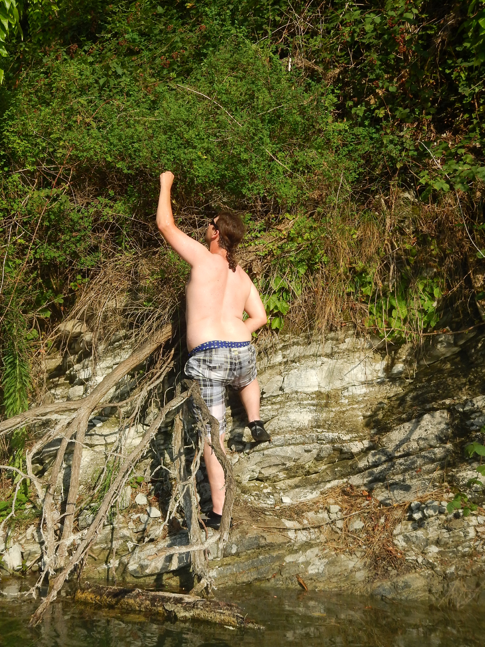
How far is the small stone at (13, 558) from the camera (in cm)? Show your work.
Endpoints: (15, 544), (15, 570)
Actual span: about 19.1 cm
Span in the image = 570 - 544 = 26 px
Focal length: about 630 px
Distance from the camera = focal length * actual span / span in the image = 630 * 19.1 / 26 = 462.8 cm
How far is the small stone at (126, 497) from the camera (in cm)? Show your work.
Endpoints: (127, 485), (124, 509)
Actual span: about 18.6 cm
Span in the image = sqrt((127 - 124)^2 + (509 - 485)^2) = 24 px
Distance from the camera = focal length * actual span / span in the image = 630 * 18.6 / 24 = 488.2 cm
